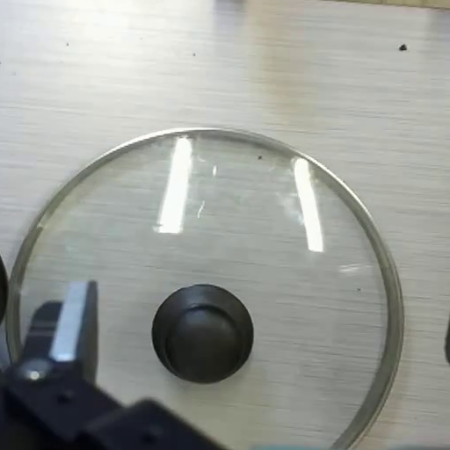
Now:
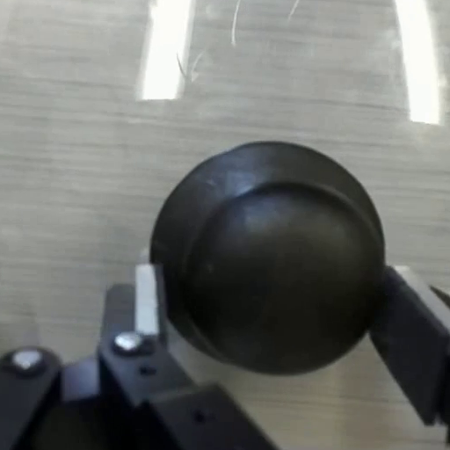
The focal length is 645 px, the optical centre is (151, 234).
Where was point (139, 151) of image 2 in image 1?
[148, 282]
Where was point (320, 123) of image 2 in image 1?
[232, 271]
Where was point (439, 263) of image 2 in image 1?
[289, 337]
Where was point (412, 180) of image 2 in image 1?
[275, 298]
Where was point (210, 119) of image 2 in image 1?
[181, 268]
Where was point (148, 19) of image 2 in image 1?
[153, 224]
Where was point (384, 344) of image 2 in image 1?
on the gripper
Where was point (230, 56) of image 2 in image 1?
[190, 241]
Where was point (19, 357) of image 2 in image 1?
on the gripper
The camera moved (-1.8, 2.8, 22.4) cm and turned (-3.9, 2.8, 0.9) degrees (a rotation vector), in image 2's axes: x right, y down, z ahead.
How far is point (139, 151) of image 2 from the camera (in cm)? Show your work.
Same point in image 1: (148, 282)
Lens distortion: small
With the camera's turn undone = (148, 282) rotated by (3.9, -2.8, -0.9) degrees = (117, 238)
Parallax in y = 238 − 151 = 87 px
Pixels from centre = 238 − 234 = 4 px
Depth = (focal length × move down − pixels from centre × move ahead) / parallax = (645 × 2.8 − 4 × 22.4) / 87 = (1806 − 89.6) / 87 = 1716.4 / 87 = 19.7 cm
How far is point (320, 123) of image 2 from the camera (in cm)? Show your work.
Same point in image 1: (232, 271)
Lens distortion: small
With the camera's turn undone = (232, 271) rotated by (3.9, -2.8, -0.9) degrees = (200, 226)
Parallax in x = 200 − 320 = -120 px
Pixels from centre = 200 − 151 = 49 px
Depth = (focal length × move right − pixels from centre × move ahead) / parallax = (645 × (-1.8) − 49 × 22.4) / (-120) = (-1161 − 1097.6) / (-120) = -2258.6 / (-120) = 18.8 cm
